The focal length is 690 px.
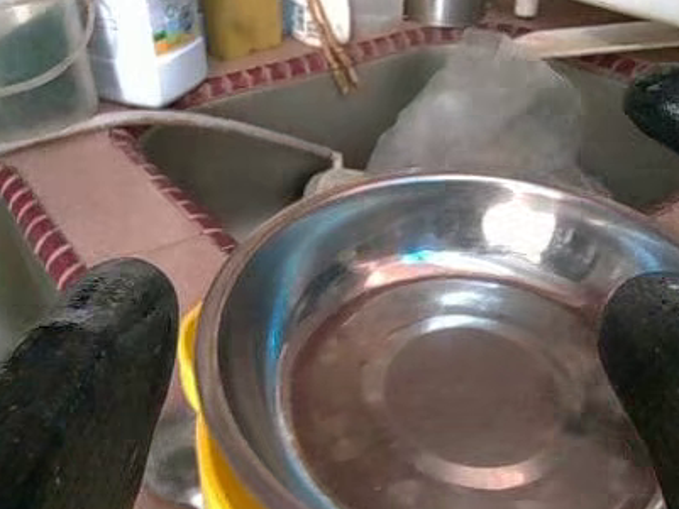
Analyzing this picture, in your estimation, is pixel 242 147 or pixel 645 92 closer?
pixel 645 92

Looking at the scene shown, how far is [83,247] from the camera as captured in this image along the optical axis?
1.180ft

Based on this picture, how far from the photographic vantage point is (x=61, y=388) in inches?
2.70

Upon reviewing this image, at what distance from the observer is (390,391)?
0.189 m

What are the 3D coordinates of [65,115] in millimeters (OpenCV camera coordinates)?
(-183, -93, 450)

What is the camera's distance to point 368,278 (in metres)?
0.212

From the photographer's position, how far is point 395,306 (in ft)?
0.683

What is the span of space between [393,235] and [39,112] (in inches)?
12.53

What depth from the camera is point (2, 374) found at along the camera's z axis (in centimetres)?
7.1

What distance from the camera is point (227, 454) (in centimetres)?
15.0

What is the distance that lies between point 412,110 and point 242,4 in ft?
0.572

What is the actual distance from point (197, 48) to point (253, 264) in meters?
0.381

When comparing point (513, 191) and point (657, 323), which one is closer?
point (657, 323)

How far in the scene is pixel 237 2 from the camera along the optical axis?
1.884 feet

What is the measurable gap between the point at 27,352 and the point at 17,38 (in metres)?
0.404

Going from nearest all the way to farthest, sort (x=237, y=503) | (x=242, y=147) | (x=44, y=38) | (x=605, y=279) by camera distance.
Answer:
(x=237, y=503), (x=605, y=279), (x=44, y=38), (x=242, y=147)

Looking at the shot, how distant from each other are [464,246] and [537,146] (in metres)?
0.439

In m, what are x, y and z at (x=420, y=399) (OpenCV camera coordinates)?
(0.022, 0.040, 0.188)

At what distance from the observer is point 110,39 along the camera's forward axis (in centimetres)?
47.9

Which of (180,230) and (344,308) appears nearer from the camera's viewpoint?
(344,308)

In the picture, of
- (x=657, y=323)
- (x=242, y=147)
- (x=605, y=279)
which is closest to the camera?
(x=657, y=323)

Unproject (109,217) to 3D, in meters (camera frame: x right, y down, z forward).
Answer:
(-0.130, -0.021, 0.384)

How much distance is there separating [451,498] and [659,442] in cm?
8.3
